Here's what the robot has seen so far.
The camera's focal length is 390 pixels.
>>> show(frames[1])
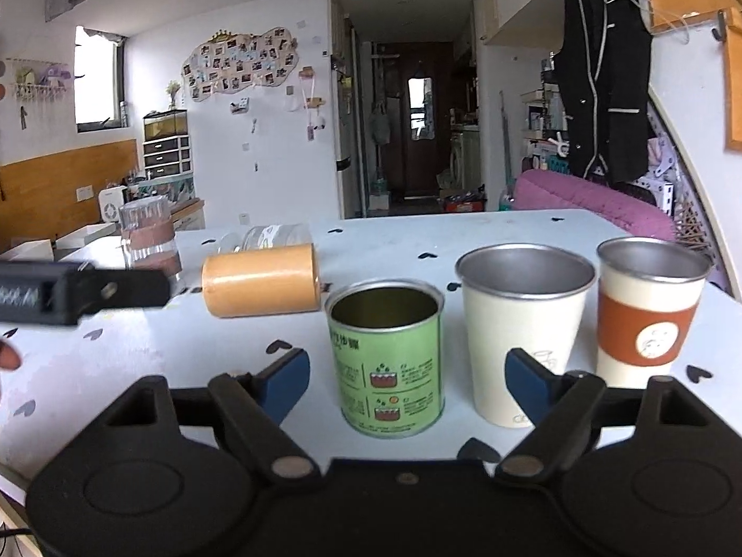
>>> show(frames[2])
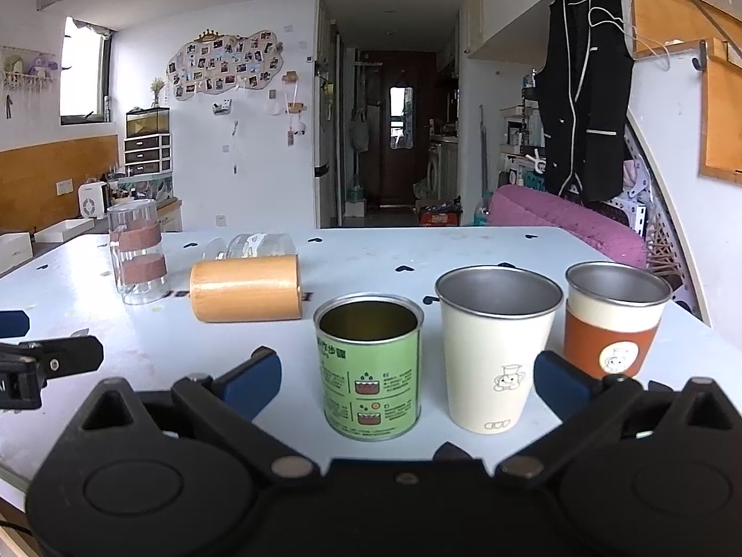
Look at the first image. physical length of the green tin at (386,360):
10 cm.
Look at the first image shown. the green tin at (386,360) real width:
6 cm.
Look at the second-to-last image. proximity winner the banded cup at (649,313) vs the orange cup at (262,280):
The banded cup.
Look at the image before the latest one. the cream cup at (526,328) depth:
19 cm.
